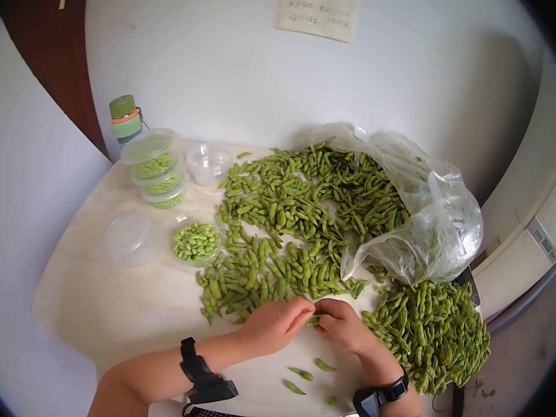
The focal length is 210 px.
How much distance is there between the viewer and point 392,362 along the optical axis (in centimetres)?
22.5

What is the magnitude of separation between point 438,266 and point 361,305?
172mm

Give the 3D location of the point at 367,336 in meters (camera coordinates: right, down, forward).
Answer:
(0.132, 0.185, 0.251)

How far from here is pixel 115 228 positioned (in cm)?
35.4

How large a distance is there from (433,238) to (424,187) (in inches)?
5.34

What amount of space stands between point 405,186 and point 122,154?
2.010 feet

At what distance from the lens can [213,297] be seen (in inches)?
13.32

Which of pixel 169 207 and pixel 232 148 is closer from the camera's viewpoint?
pixel 169 207

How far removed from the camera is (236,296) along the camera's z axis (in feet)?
1.114

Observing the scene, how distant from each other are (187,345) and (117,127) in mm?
501

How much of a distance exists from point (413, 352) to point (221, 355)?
36.0 cm

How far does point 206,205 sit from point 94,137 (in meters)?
0.536

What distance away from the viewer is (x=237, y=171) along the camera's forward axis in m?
0.574

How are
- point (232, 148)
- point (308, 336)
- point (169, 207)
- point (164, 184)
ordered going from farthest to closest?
point (232, 148) > point (169, 207) > point (164, 184) > point (308, 336)

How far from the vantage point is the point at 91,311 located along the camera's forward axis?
0.241m

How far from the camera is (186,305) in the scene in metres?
0.319

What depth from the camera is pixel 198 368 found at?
0.695 feet

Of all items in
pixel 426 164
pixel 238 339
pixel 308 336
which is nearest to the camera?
pixel 238 339

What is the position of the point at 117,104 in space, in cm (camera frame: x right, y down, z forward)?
(-36.6, -24.2, 34.5)

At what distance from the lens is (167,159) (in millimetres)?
345

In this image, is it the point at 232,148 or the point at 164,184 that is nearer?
the point at 164,184

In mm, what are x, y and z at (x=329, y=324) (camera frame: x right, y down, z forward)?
(76, 167, 273)

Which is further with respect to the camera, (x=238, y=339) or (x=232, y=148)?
(x=232, y=148)
